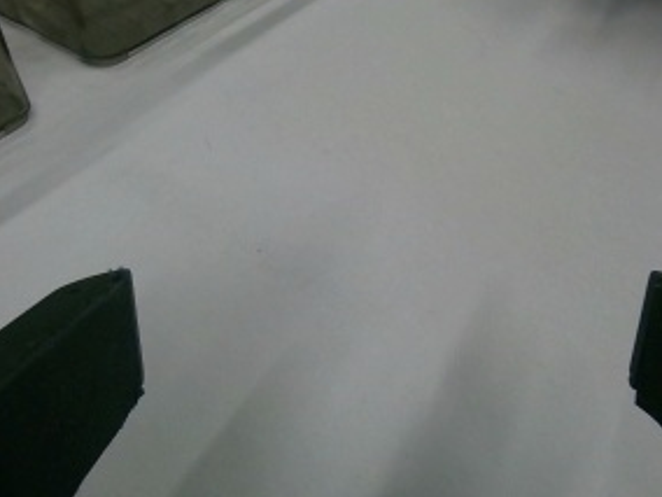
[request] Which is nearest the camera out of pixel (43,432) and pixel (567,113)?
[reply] pixel (43,432)
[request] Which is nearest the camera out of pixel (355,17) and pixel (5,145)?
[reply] pixel (5,145)
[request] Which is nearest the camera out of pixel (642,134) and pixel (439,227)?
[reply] pixel (439,227)
